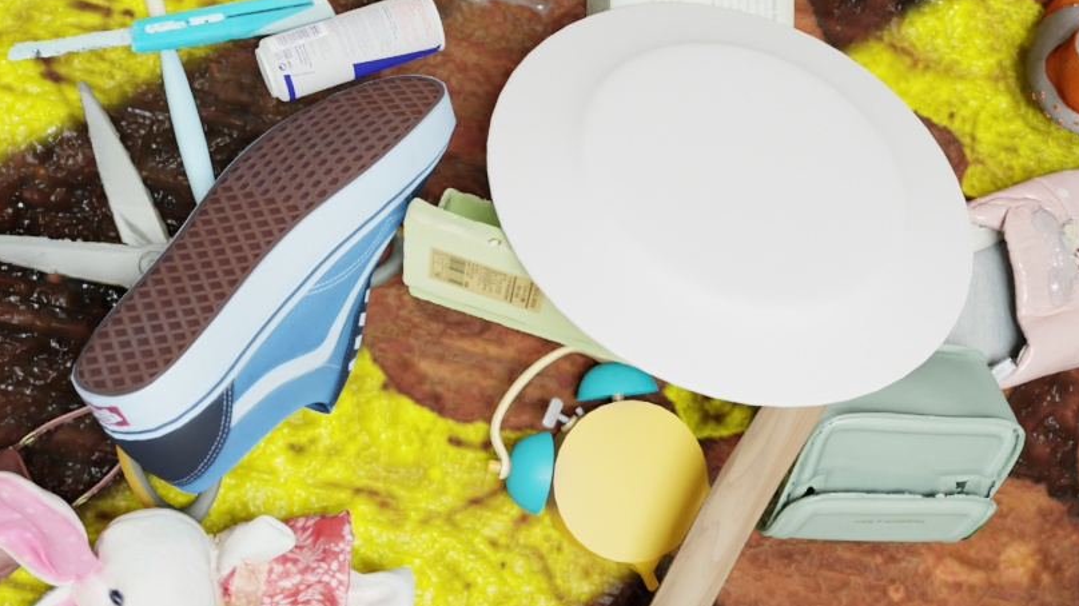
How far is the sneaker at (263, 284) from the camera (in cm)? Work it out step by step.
Opposite edges: (443, 83), (133, 461)
True size across the view ≈ 23.7 cm
Apparent size = √((443 − 133)² + (461 − 83)²) = 489 px
Focal length ≈ 1230 px
Depth = focal length × true size ÷ apparent size = 1230 × 23.7 ÷ 489 = 59.6 cm
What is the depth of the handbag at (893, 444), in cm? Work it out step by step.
Opposite edges: (761, 532), (1008, 403)
True size across the view ≈ 14.7 cm
Apparent size = √((1008 − 761)² + (532 − 403)²) = 279 px
Depth = focal length × true size ÷ apparent size = 1230 × 14.7 ÷ 279 = 64.8 cm
